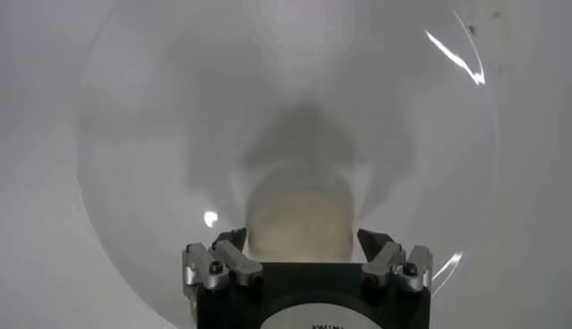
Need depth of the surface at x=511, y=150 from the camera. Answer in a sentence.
As far as I can tell, the surface at x=511, y=150 is 264 millimetres from the camera.
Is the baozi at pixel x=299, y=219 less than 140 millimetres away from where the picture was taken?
nope
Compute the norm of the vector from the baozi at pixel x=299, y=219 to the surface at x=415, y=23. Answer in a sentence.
The distance from the baozi at pixel x=299, y=219 to the surface at x=415, y=23 is 188 millimetres.
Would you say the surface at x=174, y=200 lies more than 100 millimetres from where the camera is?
yep
